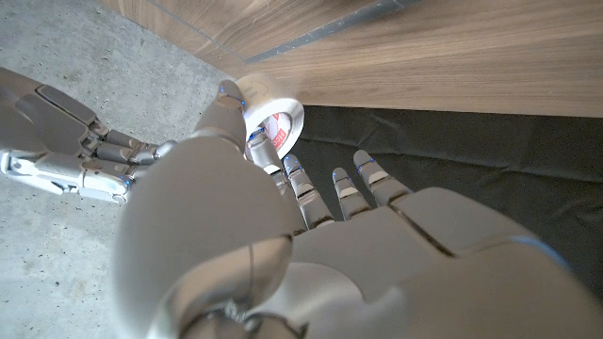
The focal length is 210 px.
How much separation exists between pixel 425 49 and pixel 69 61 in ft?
2.55

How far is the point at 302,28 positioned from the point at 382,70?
0.14 metres

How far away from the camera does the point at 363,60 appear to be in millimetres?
342

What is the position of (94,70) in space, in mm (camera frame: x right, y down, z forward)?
(-526, -251, 546)

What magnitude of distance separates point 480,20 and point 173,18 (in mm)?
530

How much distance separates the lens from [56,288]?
0.60 metres

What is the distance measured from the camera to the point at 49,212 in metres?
0.56

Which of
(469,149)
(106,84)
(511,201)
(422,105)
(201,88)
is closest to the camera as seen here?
(511,201)

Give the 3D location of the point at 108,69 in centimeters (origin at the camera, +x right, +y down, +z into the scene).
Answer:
(-50.3, -26.0, 56.0)

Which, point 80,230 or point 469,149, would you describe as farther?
point 80,230

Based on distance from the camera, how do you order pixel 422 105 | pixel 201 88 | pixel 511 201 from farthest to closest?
1. pixel 201 88
2. pixel 422 105
3. pixel 511 201

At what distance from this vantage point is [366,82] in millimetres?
409

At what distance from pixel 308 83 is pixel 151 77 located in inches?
18.37

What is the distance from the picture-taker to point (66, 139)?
0.714ft

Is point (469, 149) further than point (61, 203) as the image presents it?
No

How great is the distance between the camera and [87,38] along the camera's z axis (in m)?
0.53

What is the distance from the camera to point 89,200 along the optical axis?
60.3cm

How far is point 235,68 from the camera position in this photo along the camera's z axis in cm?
62.8

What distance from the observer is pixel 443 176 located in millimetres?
394

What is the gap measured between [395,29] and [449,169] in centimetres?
26.3

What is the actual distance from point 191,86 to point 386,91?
59.2cm

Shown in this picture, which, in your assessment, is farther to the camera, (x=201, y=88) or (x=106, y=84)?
(x=201, y=88)

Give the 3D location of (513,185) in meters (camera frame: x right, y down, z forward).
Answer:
(0.328, 0.015, 0.316)
